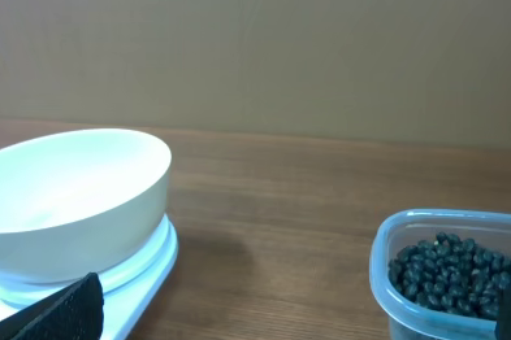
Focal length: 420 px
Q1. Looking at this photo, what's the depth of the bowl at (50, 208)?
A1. Approx. 387 millimeters.

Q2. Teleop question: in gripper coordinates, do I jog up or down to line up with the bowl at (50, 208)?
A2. Down.

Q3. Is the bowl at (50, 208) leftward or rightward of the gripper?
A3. Left.

